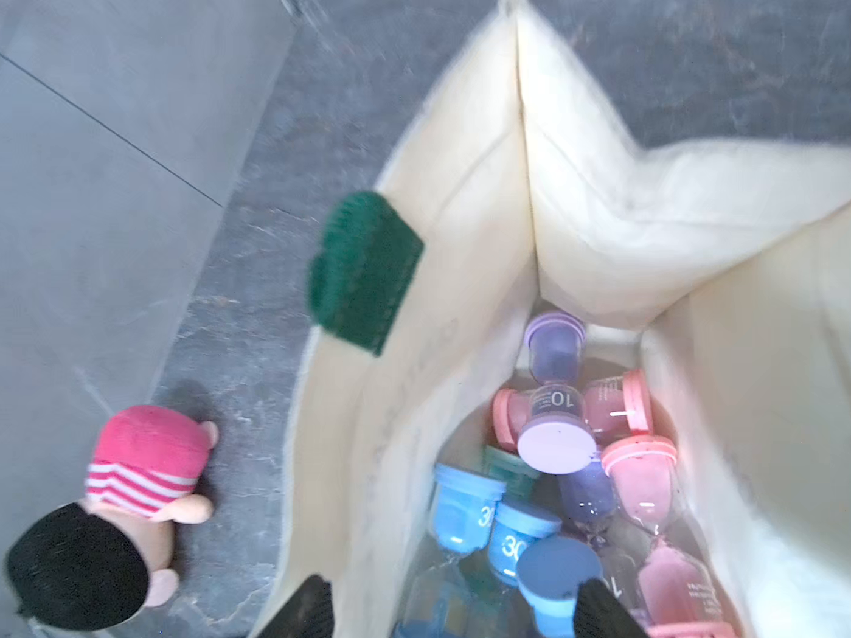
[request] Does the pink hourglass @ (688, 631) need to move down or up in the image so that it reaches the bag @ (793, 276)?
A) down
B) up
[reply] B
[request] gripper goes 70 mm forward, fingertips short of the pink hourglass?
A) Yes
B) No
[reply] B
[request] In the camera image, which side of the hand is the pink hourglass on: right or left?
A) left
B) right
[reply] B
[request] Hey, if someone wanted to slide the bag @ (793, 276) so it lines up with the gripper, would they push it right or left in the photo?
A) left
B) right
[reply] A
